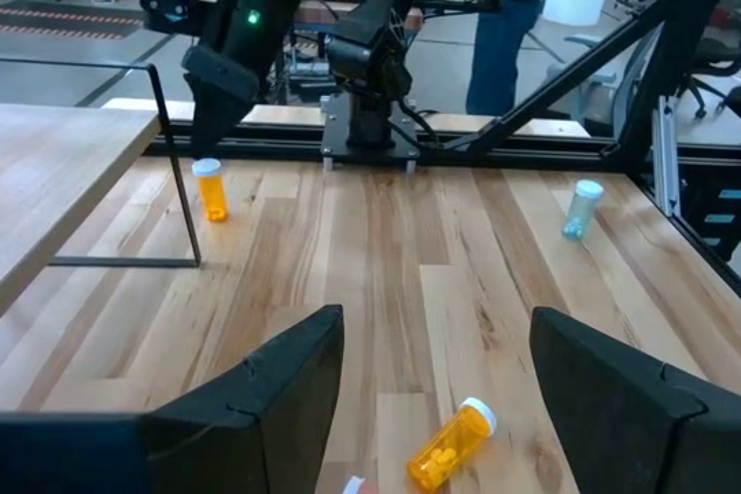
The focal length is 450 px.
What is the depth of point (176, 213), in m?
0.474
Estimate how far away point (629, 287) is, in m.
0.437
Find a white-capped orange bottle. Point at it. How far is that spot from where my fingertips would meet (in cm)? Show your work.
Where the fingertips would meet: pixel (446, 328), depth ≈ 11.0 cm
White-capped orange bottle: pixel (471, 427), depth ≈ 29.0 cm
Ahead = object depth - fingertip depth = 29.0 - 11.0 = 18.0 cm
Right of the fingertips ≈ 3.3 cm
Down from the fingertips ≈ 9.6 cm
Straight-line distance = √(ahead² + right² + down²) = √(18.0² + 3.3² + 9.6²) = 20.7 cm
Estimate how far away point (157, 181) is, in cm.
52.1
